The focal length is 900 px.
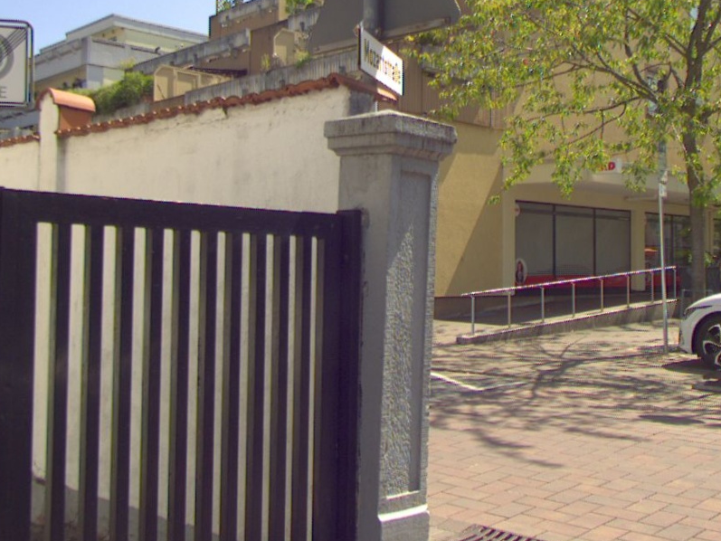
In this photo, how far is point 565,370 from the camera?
11.9 metres

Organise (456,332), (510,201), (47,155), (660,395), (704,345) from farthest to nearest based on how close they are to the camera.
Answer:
1. (510,201)
2. (456,332)
3. (704,345)
4. (660,395)
5. (47,155)

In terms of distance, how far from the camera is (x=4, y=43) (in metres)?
6.68

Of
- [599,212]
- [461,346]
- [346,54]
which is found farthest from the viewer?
[599,212]

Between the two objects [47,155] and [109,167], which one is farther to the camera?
[47,155]

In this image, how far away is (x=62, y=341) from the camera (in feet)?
15.7

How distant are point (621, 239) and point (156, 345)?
22389 millimetres

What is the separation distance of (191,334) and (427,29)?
1.65 m

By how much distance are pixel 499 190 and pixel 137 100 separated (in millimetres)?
11179

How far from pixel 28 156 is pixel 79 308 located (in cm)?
296

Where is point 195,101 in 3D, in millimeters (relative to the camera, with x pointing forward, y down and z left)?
(3954, -724, 736)

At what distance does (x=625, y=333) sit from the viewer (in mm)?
17221

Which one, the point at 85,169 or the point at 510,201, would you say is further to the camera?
the point at 510,201

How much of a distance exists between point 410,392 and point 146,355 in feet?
19.7

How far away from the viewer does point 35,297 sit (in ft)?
7.50

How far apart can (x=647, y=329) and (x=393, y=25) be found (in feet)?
50.5

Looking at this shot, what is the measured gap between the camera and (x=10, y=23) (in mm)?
6702

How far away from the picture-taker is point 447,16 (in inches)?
136

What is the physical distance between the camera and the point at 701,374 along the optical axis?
11.5 metres

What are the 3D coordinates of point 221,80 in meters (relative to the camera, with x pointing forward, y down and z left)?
(22.70, -4.69, 3.59)

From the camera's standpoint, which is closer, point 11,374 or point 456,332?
point 11,374

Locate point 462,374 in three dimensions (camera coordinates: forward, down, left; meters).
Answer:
(11.74, 1.28, -1.31)

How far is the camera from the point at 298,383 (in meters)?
10.8
